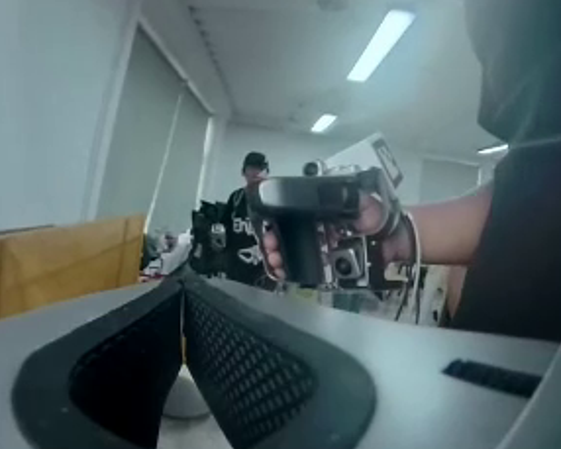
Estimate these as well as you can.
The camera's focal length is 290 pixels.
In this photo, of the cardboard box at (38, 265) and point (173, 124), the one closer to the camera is the cardboard box at (38, 265).
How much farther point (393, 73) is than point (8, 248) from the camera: 2.31 m.
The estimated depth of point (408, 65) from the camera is 2.98 m.
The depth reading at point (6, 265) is 0.93 m.
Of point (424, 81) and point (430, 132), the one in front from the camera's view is point (424, 81).
